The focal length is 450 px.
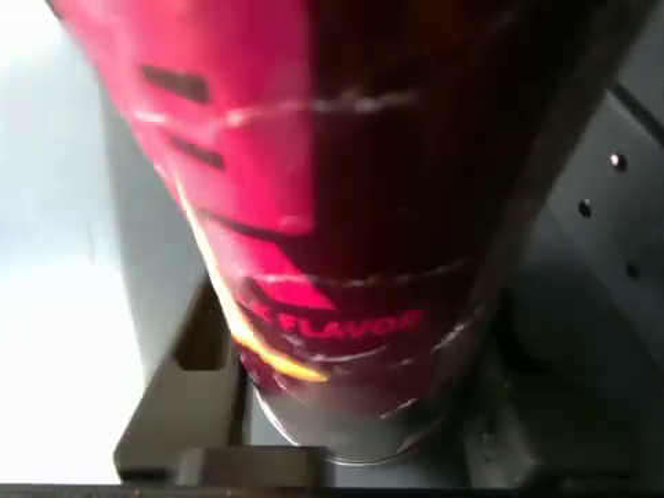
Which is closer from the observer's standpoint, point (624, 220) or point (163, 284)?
point (624, 220)

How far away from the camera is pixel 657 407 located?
0.14 metres

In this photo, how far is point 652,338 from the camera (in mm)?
140

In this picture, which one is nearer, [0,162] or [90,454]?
[90,454]

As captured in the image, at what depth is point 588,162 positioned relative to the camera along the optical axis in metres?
0.14

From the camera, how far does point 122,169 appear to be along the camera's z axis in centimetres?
23.3

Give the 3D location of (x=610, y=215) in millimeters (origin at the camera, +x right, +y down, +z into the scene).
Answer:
(85, -10, 140)

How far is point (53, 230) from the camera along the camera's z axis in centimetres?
21.8

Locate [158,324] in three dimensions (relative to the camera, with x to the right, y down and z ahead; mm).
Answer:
(-73, 31, 189)

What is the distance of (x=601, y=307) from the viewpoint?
0.514 feet

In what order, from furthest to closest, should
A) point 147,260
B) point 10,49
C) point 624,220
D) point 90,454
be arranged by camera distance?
point 10,49 → point 147,260 → point 90,454 → point 624,220

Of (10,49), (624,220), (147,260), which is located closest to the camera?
(624,220)

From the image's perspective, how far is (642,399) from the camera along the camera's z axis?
0.14 metres

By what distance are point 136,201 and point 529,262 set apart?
0.18 meters

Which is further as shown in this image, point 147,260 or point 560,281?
point 147,260

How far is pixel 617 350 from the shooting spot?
0.499ft

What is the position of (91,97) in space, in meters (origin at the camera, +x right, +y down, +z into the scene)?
(-0.142, -0.090, 0.263)

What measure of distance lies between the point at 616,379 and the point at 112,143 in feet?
0.83

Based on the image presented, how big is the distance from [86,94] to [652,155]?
279mm

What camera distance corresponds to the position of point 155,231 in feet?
0.70

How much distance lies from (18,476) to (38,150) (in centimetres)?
16.9

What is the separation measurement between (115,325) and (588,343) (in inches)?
7.17

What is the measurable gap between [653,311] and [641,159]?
46mm
